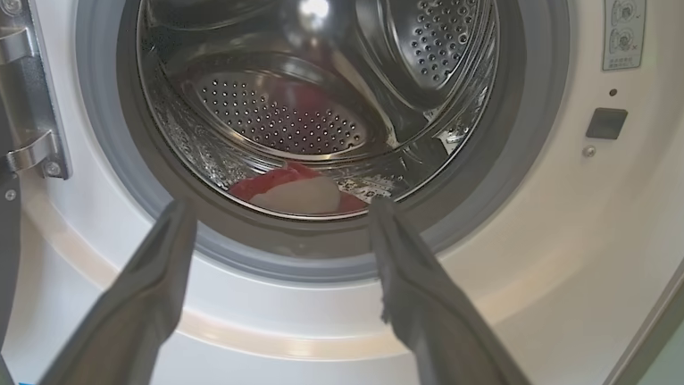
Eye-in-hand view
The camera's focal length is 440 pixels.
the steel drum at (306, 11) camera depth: 62 cm
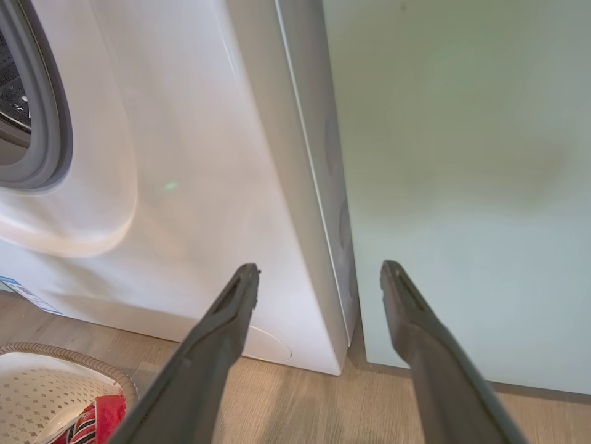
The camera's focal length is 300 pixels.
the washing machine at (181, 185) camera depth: 21 cm
